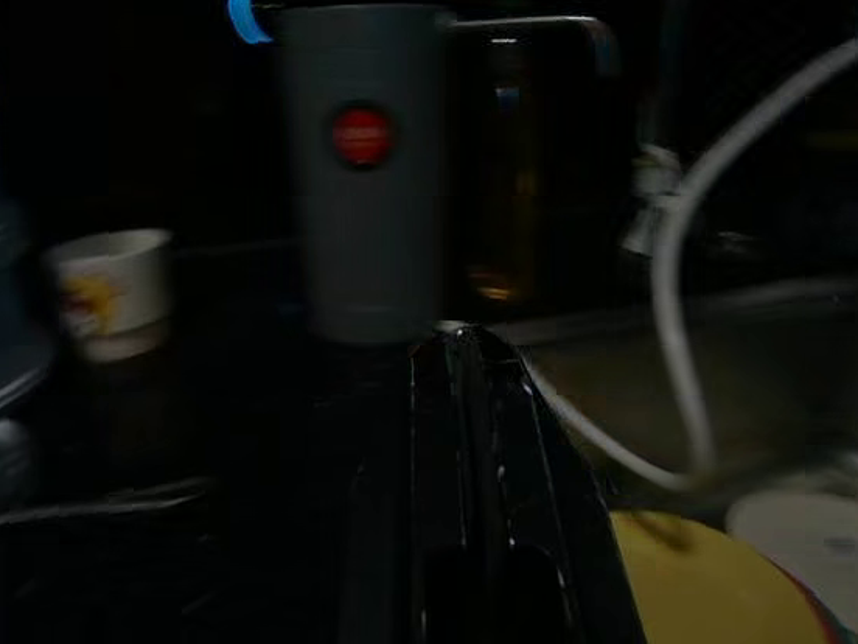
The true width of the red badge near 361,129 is 4 cm.
